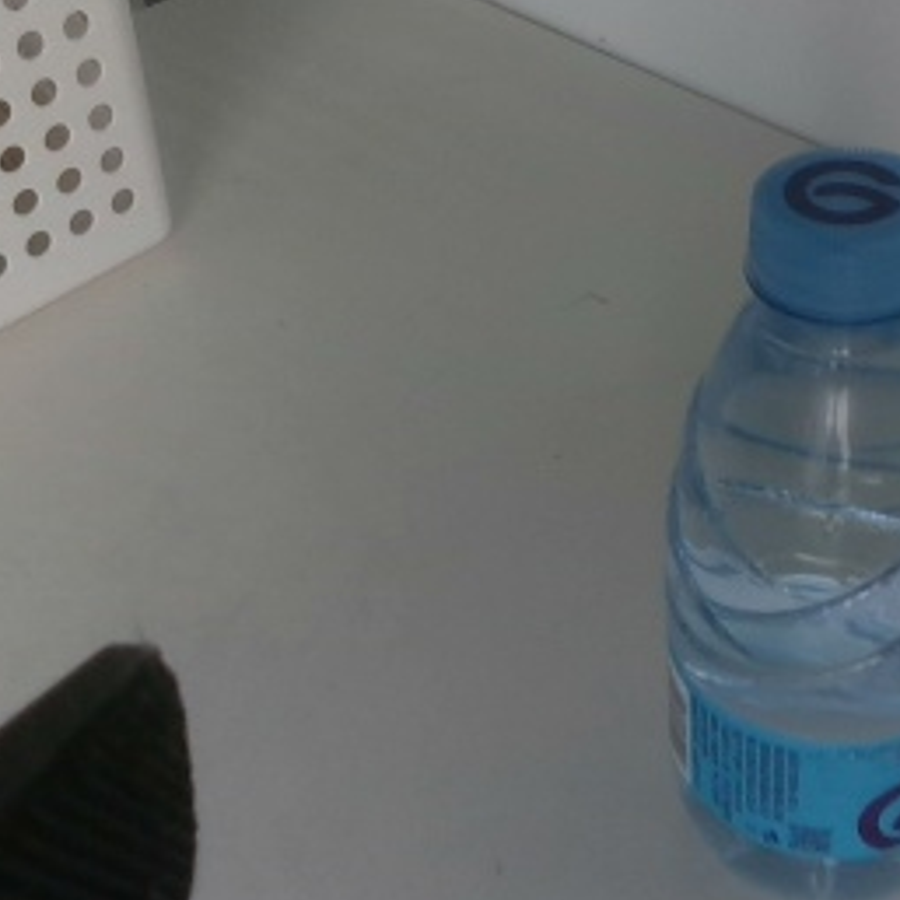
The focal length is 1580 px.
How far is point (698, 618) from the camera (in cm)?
29.4
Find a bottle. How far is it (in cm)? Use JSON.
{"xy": [838, 534], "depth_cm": 26.8}
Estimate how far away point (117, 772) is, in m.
0.101
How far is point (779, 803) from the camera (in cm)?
31.3
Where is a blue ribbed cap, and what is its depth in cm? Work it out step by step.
Pixel: (845, 218)
Opposite edges: (845, 152), (845, 323)
Size in the image = 323 - 152 = 171 px
Actual size ≈ 2.8 cm
Distance from the camera = focal length * actual size / size in the image = 1580 * 2.8 / 171 = 25.9 cm
